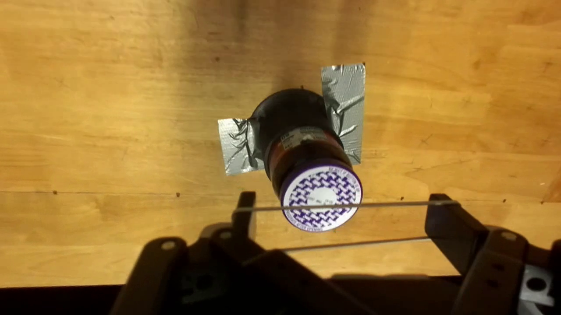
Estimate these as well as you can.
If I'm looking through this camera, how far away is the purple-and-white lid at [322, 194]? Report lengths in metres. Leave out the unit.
0.248
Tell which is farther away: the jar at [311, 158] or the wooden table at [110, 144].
wooden table
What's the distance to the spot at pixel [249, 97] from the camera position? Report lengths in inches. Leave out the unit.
13.7
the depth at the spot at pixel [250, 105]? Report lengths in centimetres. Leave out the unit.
35.3
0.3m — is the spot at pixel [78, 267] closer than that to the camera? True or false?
False.
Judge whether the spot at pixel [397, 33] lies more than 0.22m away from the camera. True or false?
True.
